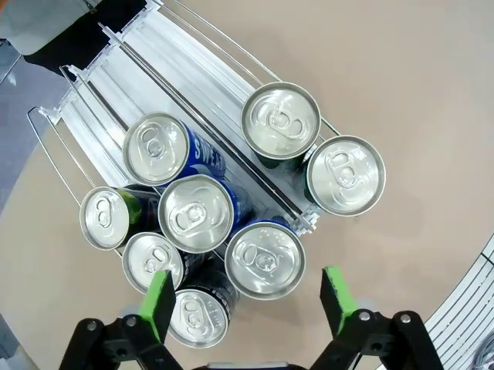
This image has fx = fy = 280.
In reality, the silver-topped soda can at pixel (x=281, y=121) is 51 millimetres wide.
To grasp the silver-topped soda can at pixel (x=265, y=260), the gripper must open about 51 millimetres.
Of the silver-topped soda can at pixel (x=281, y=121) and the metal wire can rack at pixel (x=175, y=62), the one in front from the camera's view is the silver-topped soda can.
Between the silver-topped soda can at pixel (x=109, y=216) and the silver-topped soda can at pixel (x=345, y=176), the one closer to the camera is the silver-topped soda can at pixel (x=345, y=176).
